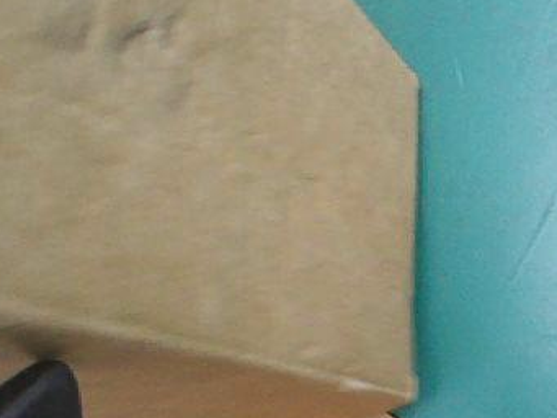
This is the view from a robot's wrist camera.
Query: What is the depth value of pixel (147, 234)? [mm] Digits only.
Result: 131
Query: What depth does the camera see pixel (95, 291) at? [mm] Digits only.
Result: 120
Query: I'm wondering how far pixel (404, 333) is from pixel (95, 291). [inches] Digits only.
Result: 5.0
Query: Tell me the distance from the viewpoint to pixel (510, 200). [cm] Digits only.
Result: 24.0
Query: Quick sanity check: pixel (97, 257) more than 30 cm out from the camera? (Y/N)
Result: N
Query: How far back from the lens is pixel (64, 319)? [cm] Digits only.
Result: 11.5
